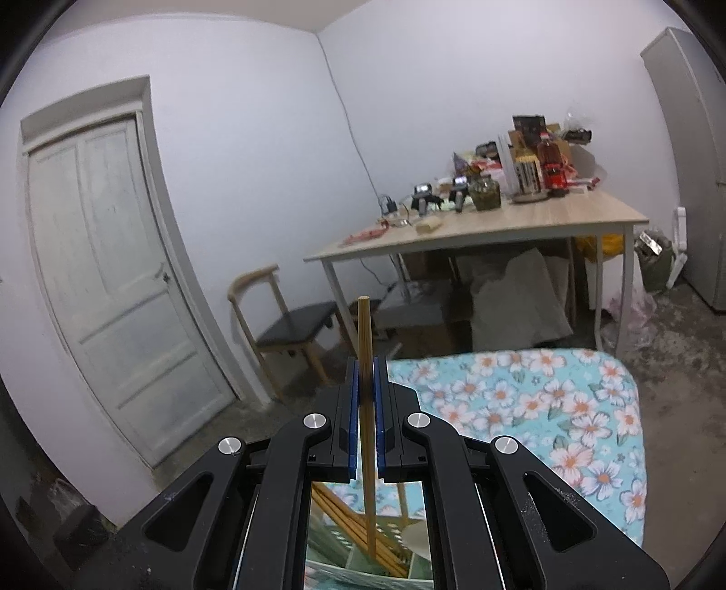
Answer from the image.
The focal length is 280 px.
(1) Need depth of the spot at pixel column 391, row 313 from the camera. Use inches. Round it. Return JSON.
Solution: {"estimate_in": 49}
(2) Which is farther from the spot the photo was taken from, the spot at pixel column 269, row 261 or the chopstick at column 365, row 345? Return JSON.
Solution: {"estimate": "spot at pixel column 269, row 261"}
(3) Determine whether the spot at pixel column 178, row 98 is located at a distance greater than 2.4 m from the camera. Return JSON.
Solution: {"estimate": false}
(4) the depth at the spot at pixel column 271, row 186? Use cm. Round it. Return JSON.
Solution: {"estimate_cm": 155}
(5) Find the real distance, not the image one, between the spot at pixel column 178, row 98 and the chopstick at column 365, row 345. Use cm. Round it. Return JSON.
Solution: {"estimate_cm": 180}
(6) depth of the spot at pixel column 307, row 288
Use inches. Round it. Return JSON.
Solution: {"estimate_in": 69}
